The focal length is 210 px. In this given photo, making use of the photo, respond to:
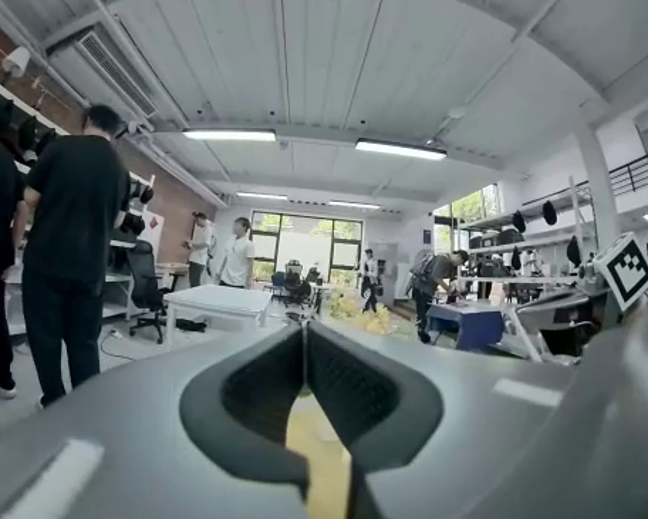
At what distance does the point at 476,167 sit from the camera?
3188 millimetres

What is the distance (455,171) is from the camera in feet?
11.399

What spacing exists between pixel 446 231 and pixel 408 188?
74.81 inches

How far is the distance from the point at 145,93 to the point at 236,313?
9.265 ft

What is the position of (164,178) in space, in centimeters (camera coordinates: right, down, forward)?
(-306.5, -146.0, 325.0)

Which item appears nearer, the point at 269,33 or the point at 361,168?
the point at 269,33

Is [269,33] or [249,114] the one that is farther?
[249,114]

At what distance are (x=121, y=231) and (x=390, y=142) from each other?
3471 millimetres

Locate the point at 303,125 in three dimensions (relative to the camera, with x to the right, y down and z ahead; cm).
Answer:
(-26.0, -181.1, 253.9)

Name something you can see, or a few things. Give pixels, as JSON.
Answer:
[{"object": "cream strip", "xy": [319, 465]}]

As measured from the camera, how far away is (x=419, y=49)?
125.3 centimetres

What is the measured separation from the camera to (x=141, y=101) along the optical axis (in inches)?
60.54

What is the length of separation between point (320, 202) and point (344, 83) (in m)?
3.285

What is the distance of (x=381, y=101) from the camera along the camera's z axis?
2009 millimetres

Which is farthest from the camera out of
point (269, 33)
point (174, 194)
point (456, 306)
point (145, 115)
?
point (174, 194)

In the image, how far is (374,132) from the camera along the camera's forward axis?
2.647 metres

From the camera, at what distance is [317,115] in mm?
2348

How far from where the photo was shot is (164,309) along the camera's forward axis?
2273mm
